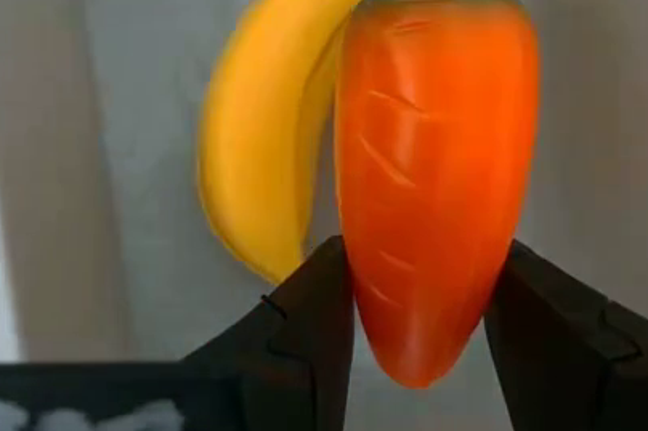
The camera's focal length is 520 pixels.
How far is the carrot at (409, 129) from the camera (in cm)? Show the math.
True span ≈ 3.3 cm
Edge pixels: (335, 127), (534, 134)
Span in pixels = √((534 − 335)² + (134 − 127)²) = 199 px
Depth = focal length × true span / span in pixels = 520 × 3.3 / 199 = 8.6 cm
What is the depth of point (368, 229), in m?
0.087
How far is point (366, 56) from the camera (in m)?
0.082
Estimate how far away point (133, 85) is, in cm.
16.6
